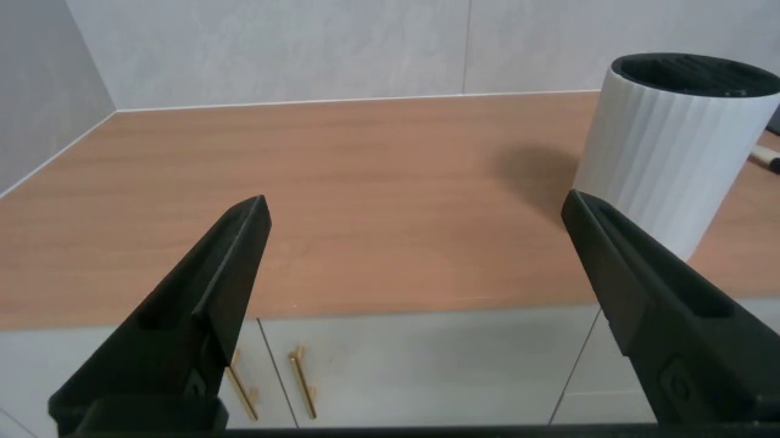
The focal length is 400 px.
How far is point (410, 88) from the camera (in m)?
0.896
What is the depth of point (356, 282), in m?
0.453
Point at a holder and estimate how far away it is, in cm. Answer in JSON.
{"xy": [674, 141], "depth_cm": 37.2}
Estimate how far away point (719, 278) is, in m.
0.448
